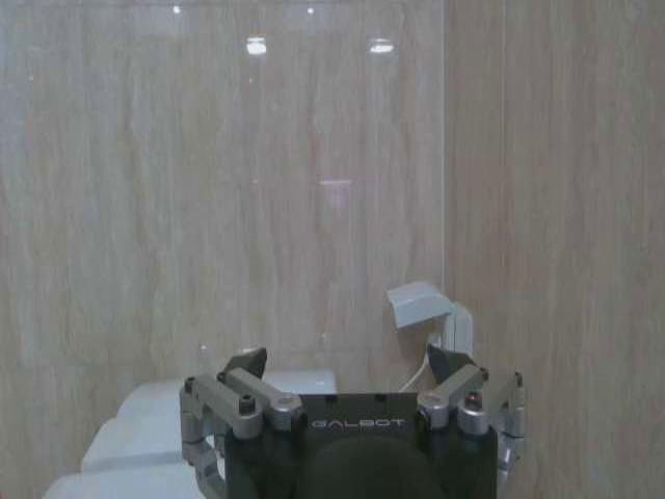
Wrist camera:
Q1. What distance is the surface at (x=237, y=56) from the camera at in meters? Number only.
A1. 0.722

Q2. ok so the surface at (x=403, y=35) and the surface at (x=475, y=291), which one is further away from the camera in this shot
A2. surface at (x=403, y=35)

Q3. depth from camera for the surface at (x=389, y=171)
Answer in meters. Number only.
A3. 0.761

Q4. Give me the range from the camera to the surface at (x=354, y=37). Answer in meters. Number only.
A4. 0.732

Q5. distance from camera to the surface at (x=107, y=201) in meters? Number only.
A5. 0.736

